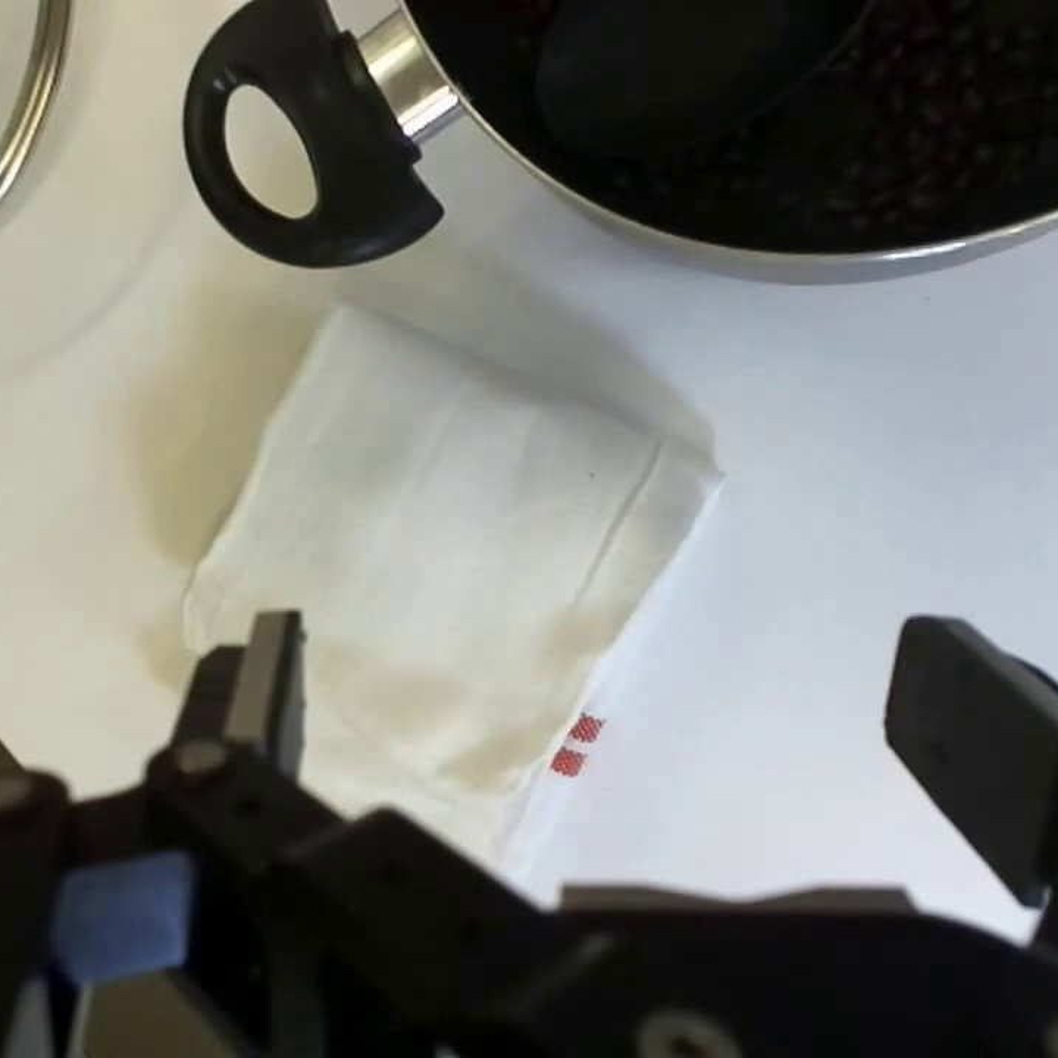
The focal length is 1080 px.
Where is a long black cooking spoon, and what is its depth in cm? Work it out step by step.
Location: (660, 75)
Edges: (537, 78), (807, 78)
Apparent size = 807 - 537 = 270 px
True size: about 8.3 cm
Depth = focal length * true size / apparent size = 1080 * 8.3 / 270 = 33.2 cm
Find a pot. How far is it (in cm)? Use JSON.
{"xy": [994, 112], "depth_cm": 31.3}
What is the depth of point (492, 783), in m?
0.36
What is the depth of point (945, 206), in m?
0.31
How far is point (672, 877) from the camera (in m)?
0.38
